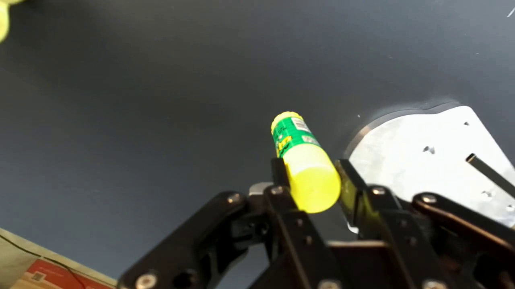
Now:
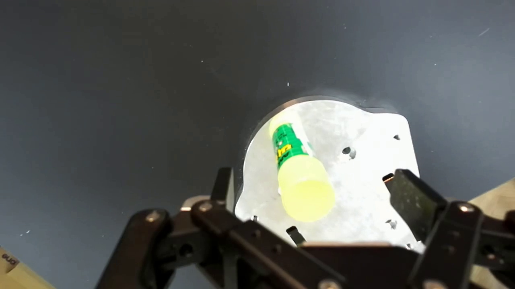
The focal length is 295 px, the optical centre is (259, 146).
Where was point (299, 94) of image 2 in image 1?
[369, 120]
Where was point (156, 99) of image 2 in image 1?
[261, 163]
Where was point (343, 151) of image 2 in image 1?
[423, 150]
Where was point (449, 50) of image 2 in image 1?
[485, 38]
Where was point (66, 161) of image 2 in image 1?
hidden
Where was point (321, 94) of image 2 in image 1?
[387, 112]
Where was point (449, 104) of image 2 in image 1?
[502, 78]
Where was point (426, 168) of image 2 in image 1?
[501, 136]
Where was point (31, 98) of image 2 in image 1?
[175, 195]
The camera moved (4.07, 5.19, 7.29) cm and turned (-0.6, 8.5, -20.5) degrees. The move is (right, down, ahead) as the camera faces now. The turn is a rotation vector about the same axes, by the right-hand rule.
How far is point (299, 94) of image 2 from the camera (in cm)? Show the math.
Same point in image 1: (369, 120)
Lens distortion: small
Without the rotation = (369, 120) rotated by (0.6, -8.5, 20.5) degrees = (325, 149)
Parallax in y = 149 - 94 = 55 px
Pixels from centre = 149 - 146 = 3 px
Depth = (focal length × move down - pixels from centre × move ahead) / parallax = (295 × 5.19 - 3 × 7.29) / 55 = (1531.05 - 21.87) / 55 = 1509.18 / 55 = 27.4 cm
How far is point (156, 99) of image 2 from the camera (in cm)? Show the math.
Same point in image 1: (261, 163)
Lens distortion: small
Without the rotation = (261, 163) rotated by (0.6, -8.5, 20.5) degrees = (212, 152)
Parallax in x = 212 - 156 = 56 px
Pixels from centre = 212 - 259 = -47 px
Depth = (focal length × move right - pixels from centre × move ahead) / parallax = (295 × 4.07 - (-47) × 7.29) / 56 = (1200.65 - (-342.63)) / 56 = 1543.28 / 56 = 27.6 cm
